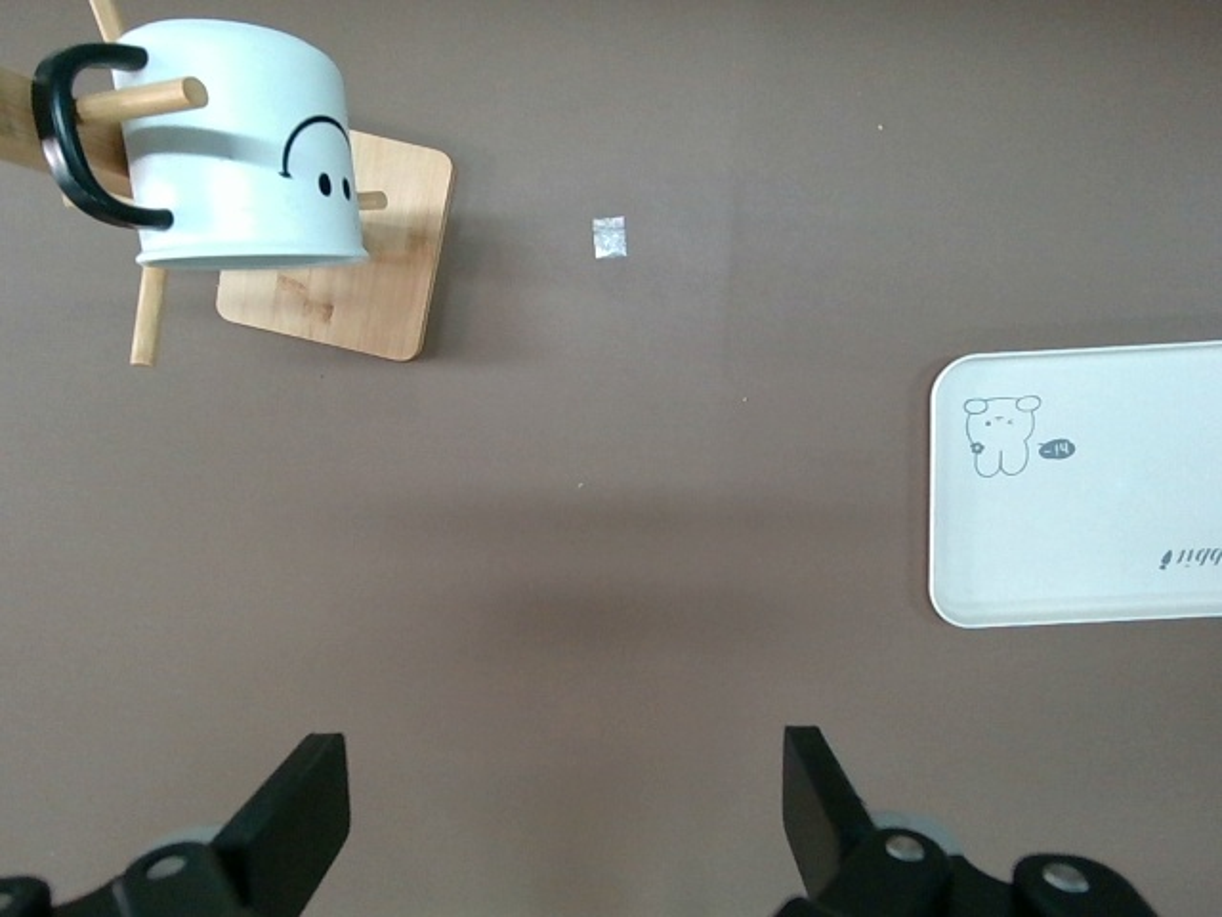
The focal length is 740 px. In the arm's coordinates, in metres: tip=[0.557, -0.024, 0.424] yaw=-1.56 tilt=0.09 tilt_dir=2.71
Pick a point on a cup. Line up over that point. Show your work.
Cup: pixel (239, 155)
Going straight down, the gripper lands at: (625, 452)
Offset right in the picture ~ -0.140 m
Offset up in the picture ~ 0.164 m
Picture right, in the arm's axes = (cos(yaw), sin(yaw)) = (cos(-1.56), sin(-1.56)) = (0.011, -1.000)
Picture up, in the arm's axes = (-sin(yaw), cos(yaw)) = (1.000, 0.011)
Move = offset right * picture right + offset up * picture up = -0.140 * (0.011, -1.000) + 0.164 * (1.000, 0.011) = (0.162, 0.142) m
New position = tip + move = (0.557, -0.024) + (0.162, 0.142) = (0.719, 0.118) m
Length of the move = sqrt(0.162**2 + 0.142**2) = 0.215 m
Lined up to begin with (within 0.02 m)? 0.215 >= 0.02, so no
